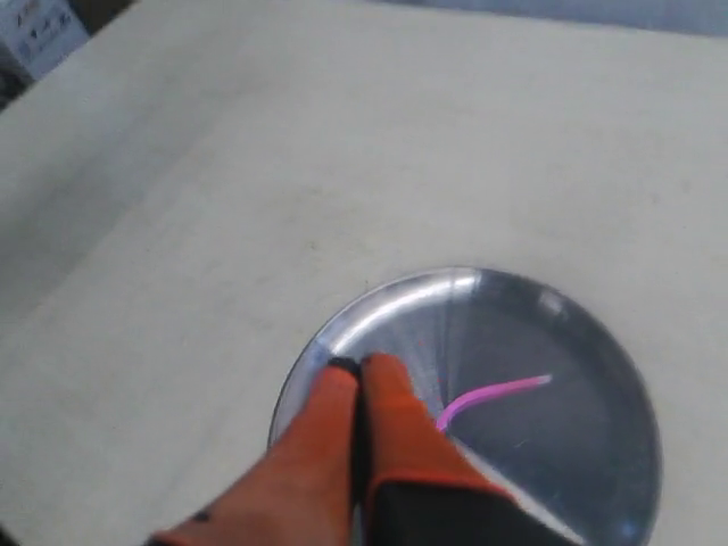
depth of the spot at pixel 295,242
Tell me briefly.
Answer:
Along the camera's viewing axis, the spot at pixel 295,242 is 54.4 cm out.
i need the depth for the spot at pixel 527,44
Tell me briefly.
Answer:
Seen from the camera, the spot at pixel 527,44 lies at a depth of 64.1 cm.
Find the stick and give the pixel.
Answer:
491,394
Find the depth of the small box. Tell me briefly.
Answer:
The small box lies at roughly 149.0 cm from the camera.
